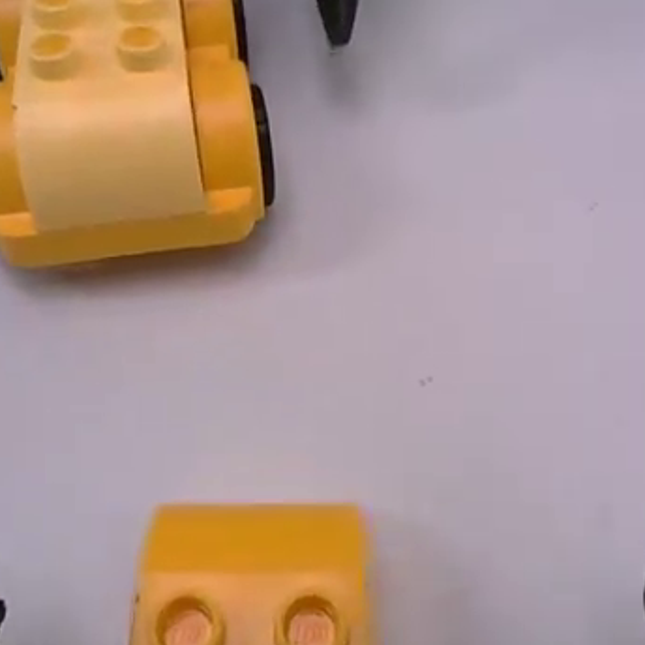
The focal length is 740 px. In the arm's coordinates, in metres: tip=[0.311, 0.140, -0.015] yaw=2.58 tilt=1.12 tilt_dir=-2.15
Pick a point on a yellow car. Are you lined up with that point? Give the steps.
Yellow car: at (119, 141)
Going straight down, the gripper lands at: (320, 581)
Gap right in the image ≈ -0.036 m
Gap up in the image ≈ 0.074 m
Image right, in the arm's axes = (cos(yaw), sin(yaw)) = (cos(2.58), sin(2.58)) = (-0.846, 0.533)
Image up, in the arm's axes = (-sin(yaw), cos(yaw)) = (-0.533, -0.846)
Move = gap right × image right + gap up × image up = -0.036 × (-0.846, 0.533) + 0.074 × (-0.533, -0.846) = (-0.009, -0.082) m
Goal = tip + move = (0.311, 0.140) + (-0.009, -0.082) = (0.302, 0.058) m
Distance to move = √((-0.009)² + (-0.082)²) = 0.082 m
Lined up (within 0.02 m)? 0.082 ≥ 0.02, so no
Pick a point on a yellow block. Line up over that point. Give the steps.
Yellow block: at (252, 621)
Going straight down, the gripper lands at: (320, 581)
Gap right in the image ≈ -0.008 m
Gap up in the image ≈ -0.005 m
Image right, in the arm's axes = (cos(yaw), sin(yaw)) = (cos(2.58), sin(2.58)) = (-0.846, 0.533)
Image up, in the arm's axes = (-sin(yaw), cos(yaw)) = (-0.533, -0.846)
Move = gap right × image right + gap up × image up = -0.008 × (-0.846, 0.533) + (-0.005) × (-0.533, -0.846) = (0.009, 0.000) m
Goal = tip + move = (0.311, 0.140) + (0.009, 0.000) = (0.320, 0.140) m
Distance to move = √(0.009² + 0.000²) = 0.009 m
Already lined up (within 0.02 m)? 0.009 < 0.02, so yes
